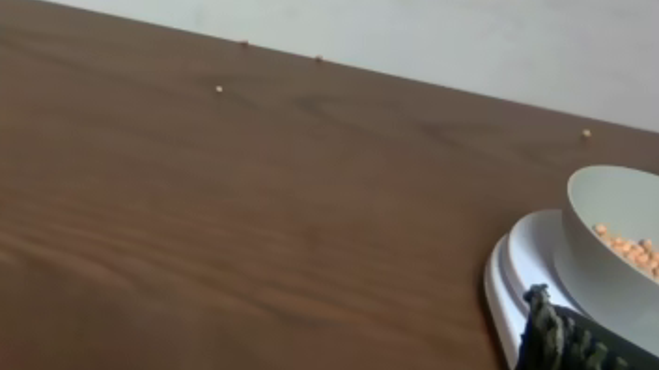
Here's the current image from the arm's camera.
- Could you estimate how far pixel (x=269, y=234) is from the camera?
- 38.0cm
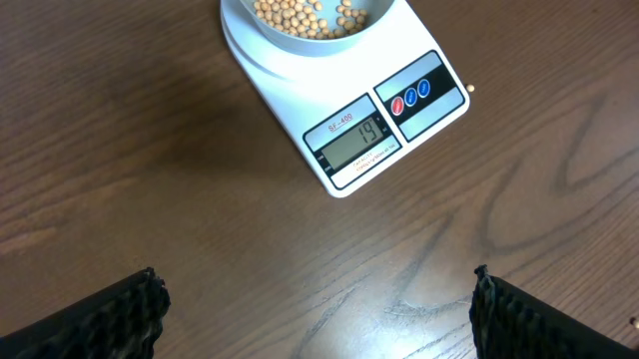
- Could you estimate how far pixel (x=371, y=343) is from the camera?
- 26.8cm
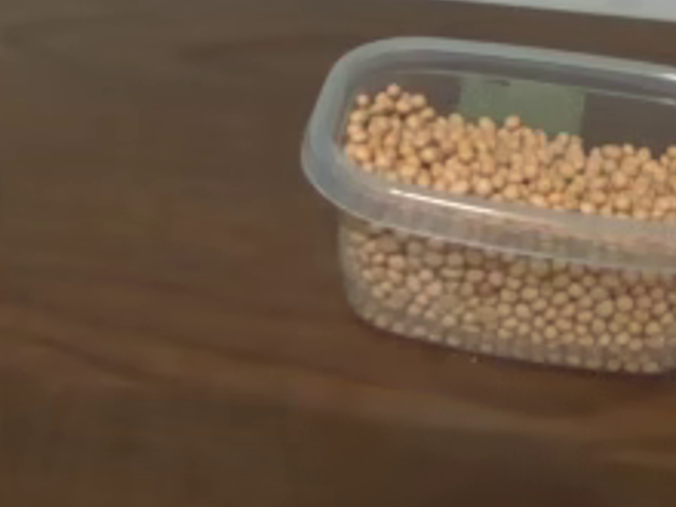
- Could you estimate how far pixel (x=637, y=158) is from the camera?
- 37.4cm
